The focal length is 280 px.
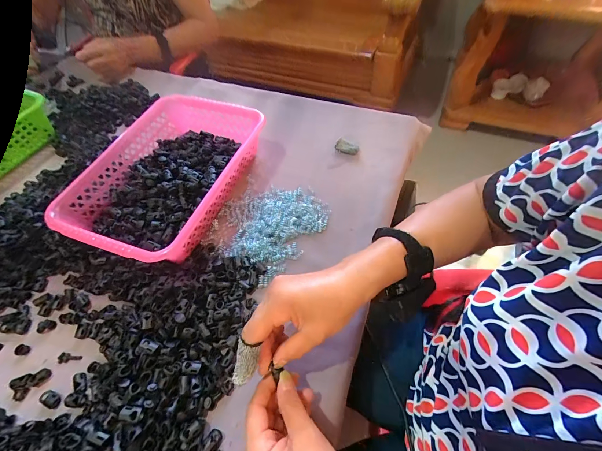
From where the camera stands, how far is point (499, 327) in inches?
8.63

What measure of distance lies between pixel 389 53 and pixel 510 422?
1208 millimetres

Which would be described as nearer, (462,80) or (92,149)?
(92,149)

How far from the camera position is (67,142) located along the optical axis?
58.0 cm

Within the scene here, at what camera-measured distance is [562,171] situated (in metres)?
0.225

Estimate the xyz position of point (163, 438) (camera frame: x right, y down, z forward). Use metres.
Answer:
(-0.141, 0.218, 0.288)

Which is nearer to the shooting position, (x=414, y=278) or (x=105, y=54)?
(x=414, y=278)

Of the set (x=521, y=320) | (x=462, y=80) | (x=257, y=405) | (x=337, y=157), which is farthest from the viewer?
(x=462, y=80)

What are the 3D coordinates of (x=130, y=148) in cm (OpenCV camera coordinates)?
(-29.1, -13.1, 47.9)

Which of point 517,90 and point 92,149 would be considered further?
point 517,90

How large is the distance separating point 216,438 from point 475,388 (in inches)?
10.02

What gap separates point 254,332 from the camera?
24.6 centimetres

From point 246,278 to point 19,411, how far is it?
0.289 meters

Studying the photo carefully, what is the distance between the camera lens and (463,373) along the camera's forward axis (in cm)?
25.1

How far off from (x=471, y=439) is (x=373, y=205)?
29.5cm

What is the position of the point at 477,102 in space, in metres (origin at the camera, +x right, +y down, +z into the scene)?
(0.792, -0.553, 1.258)

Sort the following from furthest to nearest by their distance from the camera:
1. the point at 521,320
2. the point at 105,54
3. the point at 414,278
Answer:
the point at 105,54, the point at 414,278, the point at 521,320

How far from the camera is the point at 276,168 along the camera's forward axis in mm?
509

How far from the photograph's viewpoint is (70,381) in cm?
33.2

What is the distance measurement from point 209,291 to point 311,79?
53.37 inches

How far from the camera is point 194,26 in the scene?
0.922 metres

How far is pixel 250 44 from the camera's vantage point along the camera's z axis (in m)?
1.309

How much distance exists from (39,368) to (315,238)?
0.387m
